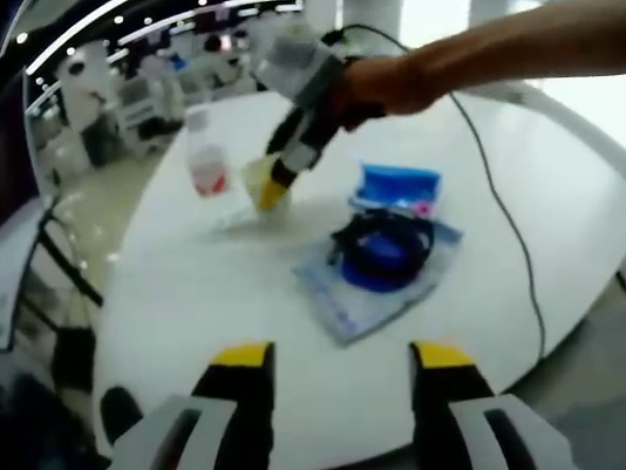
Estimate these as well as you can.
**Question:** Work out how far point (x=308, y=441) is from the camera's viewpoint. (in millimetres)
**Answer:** The depth is 159 mm.

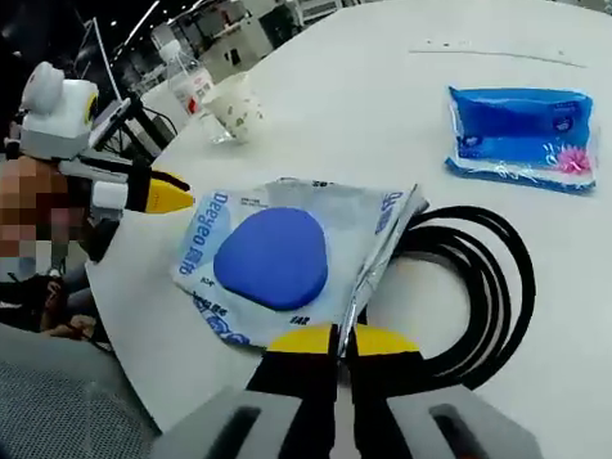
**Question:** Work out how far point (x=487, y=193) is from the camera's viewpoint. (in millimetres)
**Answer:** The depth is 158 mm.

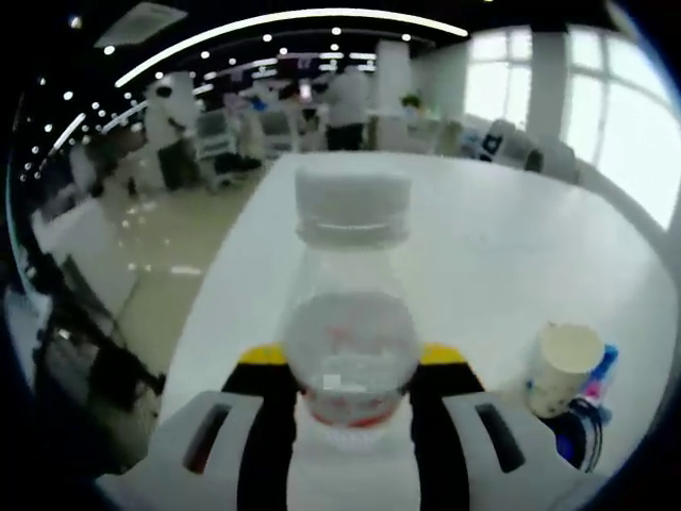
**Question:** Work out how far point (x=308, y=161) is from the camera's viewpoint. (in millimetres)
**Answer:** The depth is 697 mm.

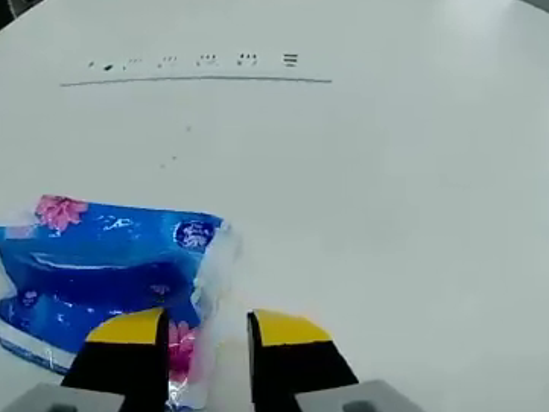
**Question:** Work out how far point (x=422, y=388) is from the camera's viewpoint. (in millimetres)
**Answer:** The depth is 126 mm.

